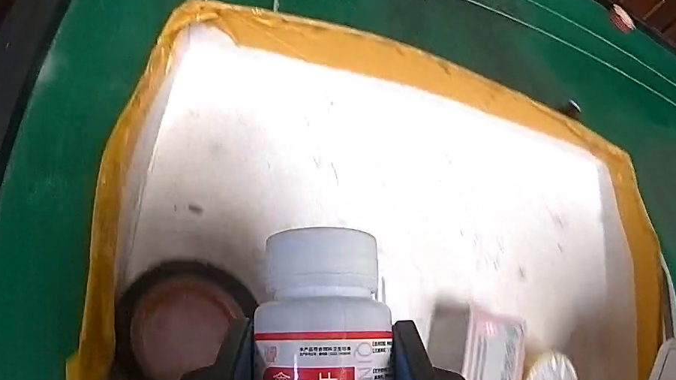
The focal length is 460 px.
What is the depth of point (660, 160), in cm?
38.2
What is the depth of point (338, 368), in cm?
9.6
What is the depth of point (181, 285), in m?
0.174
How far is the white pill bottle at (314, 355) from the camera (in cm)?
10.7
